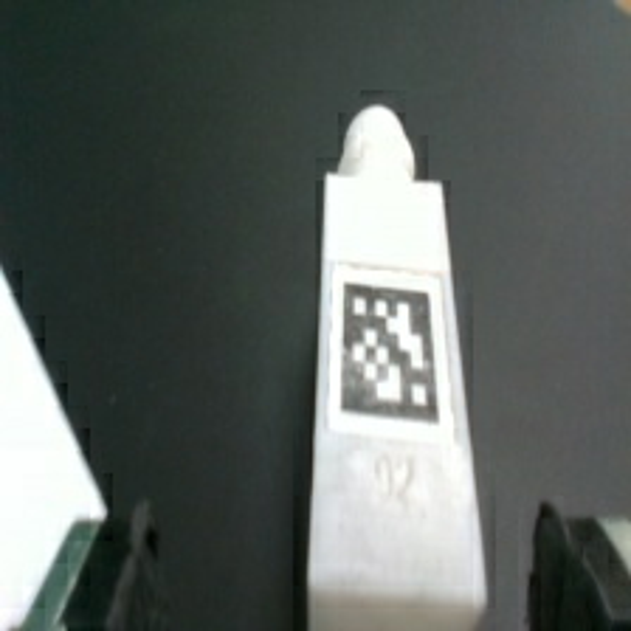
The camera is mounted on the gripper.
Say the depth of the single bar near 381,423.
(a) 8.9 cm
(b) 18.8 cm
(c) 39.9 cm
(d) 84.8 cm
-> (a) 8.9 cm
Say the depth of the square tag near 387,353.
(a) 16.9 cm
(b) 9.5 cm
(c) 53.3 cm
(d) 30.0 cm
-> (b) 9.5 cm
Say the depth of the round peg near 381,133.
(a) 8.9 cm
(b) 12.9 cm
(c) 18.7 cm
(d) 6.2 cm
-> (b) 12.9 cm
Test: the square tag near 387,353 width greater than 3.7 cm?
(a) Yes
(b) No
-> (b) No
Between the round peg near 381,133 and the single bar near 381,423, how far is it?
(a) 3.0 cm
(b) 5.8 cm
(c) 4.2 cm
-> (b) 5.8 cm
